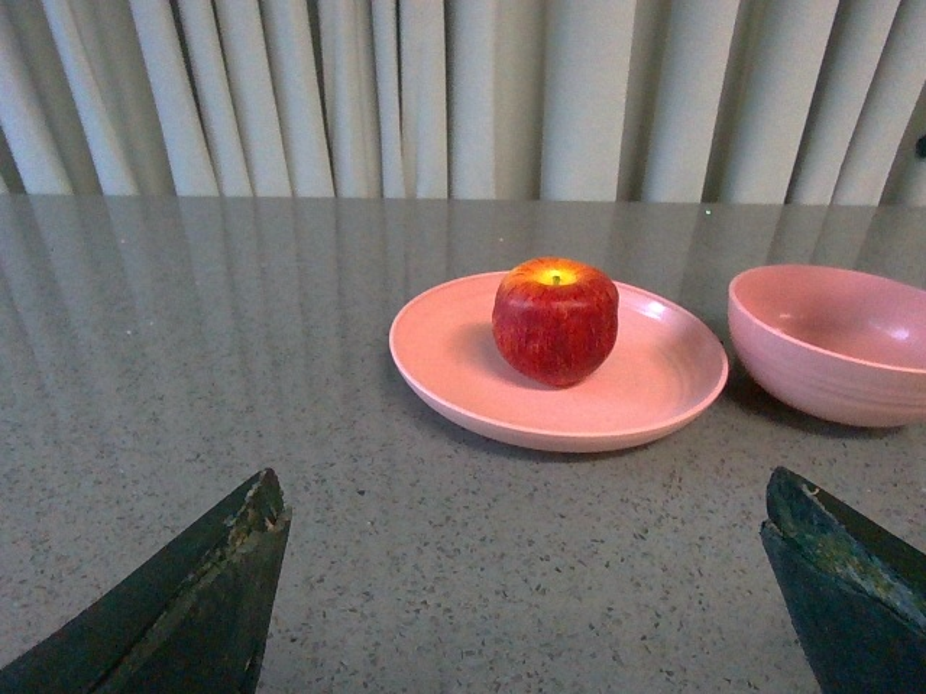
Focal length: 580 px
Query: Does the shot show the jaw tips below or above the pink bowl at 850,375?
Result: Below
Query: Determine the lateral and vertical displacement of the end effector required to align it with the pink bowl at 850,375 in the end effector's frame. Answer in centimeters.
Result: right: 17.1, down: 7.1
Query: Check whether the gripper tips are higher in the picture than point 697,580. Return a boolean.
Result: True
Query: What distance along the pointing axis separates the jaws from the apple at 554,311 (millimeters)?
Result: 195
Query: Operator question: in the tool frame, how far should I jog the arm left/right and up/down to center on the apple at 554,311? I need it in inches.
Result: right: 1.6, down: 2.4
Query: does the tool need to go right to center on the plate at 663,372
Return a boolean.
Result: True
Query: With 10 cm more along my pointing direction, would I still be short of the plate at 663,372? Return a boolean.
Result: True
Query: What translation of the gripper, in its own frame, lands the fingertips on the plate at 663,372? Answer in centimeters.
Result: right: 11.2, down: 11.3, forward: 21.8
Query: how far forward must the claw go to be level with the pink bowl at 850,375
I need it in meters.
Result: 0.147
